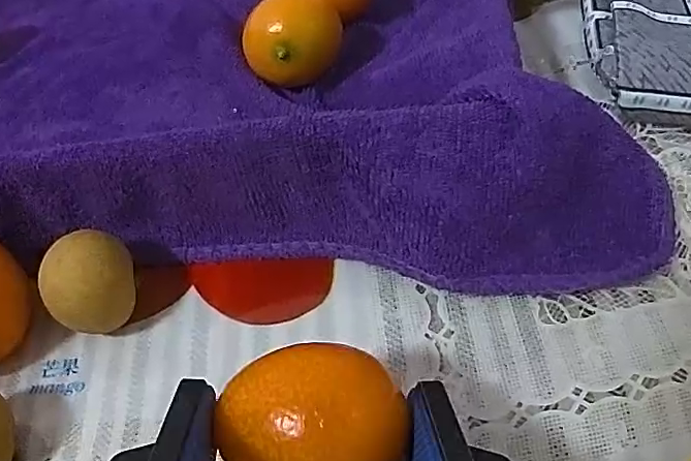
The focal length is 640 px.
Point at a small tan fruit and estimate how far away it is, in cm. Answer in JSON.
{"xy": [89, 285], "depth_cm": 15.0}
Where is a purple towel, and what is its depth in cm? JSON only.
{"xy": [118, 109], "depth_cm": 22.6}
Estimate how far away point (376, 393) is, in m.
0.11
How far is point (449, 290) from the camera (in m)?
0.15
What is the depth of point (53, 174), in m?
0.16
